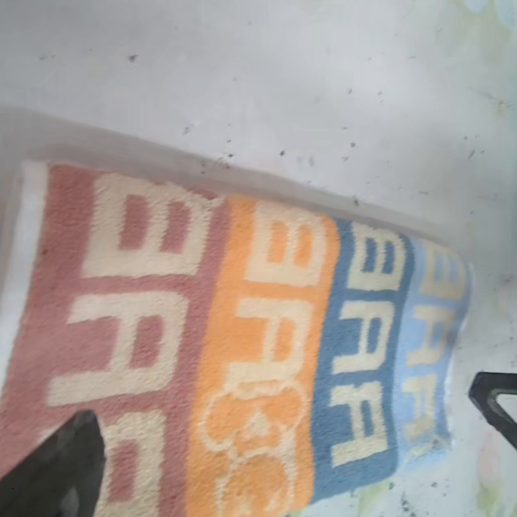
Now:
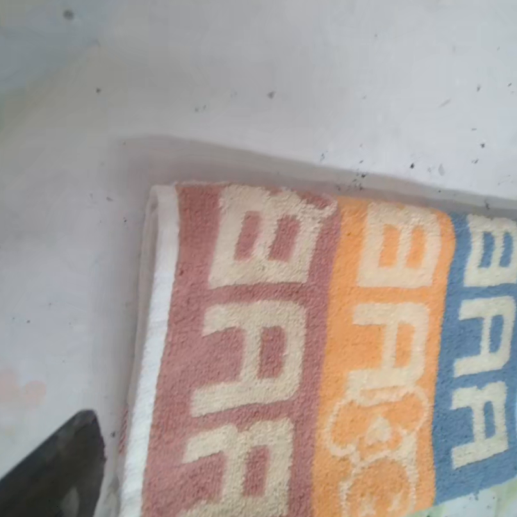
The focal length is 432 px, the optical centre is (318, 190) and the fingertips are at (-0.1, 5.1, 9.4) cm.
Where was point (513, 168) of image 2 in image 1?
[381, 170]
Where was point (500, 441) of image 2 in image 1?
[380, 440]
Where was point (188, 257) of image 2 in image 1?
[55, 238]
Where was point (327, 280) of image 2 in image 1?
[215, 273]
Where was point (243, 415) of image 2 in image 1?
[110, 407]
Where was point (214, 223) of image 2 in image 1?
[88, 204]
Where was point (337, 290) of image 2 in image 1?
[224, 283]
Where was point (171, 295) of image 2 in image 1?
[31, 276]
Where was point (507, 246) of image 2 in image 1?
[389, 253]
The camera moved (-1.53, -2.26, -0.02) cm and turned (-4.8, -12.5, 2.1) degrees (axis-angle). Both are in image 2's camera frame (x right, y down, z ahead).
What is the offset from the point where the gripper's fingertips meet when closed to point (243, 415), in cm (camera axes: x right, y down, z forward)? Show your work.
Same point in image 1: (110, 407)
Lens distortion: small
Without the rotation = (110, 407) rotated by (4.8, 12.5, -2.1) degrees = (228, 355)
Shift in y = 355 − 415 = -60 px
Pixels from centre = 355 − 190 = 165 px
Depth = (focal length × move down − pixels from centre × move ahead) ÷ shift = (432 × (-2.26) − 165 × (-0.02)) ÷ (-60) = (-976.32 − (-3.3)) ÷ (-60) = -973.02 ÷ (-60) = 16.2 cm
Right of the camera ≈ -2.8 cm
Down from the camera ≈ 7.9 cm
From the fingertips = (right, down, depth) − fingertips = (-2.8, 7.9, 16.2) − (-0.1, 5.1, 9.4) = (-2.7, 2.8, 6.8) cm
Is that point where the fingertips would close? no
